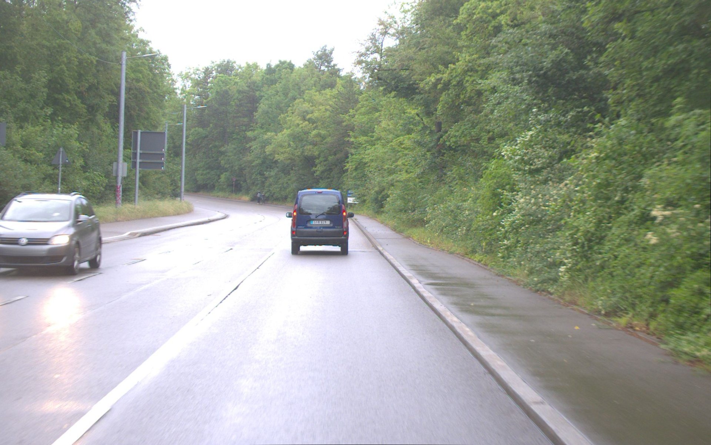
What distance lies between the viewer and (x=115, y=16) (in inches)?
2761

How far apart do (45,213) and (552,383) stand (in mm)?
18806

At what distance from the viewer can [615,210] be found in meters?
17.1

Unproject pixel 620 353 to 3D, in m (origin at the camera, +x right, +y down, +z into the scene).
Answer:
(2.50, 1.26, 11.88)

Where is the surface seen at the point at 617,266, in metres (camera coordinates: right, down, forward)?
(3.53, 0.64, 16.90)

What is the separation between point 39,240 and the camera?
24271 millimetres

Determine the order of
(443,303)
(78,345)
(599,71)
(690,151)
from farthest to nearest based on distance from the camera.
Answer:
1. (599,71)
2. (443,303)
3. (690,151)
4. (78,345)

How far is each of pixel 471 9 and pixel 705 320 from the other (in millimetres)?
33296

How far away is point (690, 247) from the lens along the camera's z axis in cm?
1321

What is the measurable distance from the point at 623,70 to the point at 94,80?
49.9 m

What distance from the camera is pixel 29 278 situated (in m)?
22.4

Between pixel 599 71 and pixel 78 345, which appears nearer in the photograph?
pixel 78 345

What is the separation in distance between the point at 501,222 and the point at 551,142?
2.21 m

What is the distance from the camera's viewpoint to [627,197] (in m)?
17.1

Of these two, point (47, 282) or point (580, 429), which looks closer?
point (580, 429)

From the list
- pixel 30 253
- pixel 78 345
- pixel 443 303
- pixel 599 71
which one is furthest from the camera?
pixel 30 253

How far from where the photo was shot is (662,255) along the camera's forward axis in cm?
1334

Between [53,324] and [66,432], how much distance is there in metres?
6.61

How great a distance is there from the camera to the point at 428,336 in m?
13.9

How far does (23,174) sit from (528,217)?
47.1 feet

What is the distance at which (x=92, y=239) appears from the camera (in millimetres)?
24936

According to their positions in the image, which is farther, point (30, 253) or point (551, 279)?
point (30, 253)

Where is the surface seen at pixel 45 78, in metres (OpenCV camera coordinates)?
(-14.51, -6.55, 59.90)
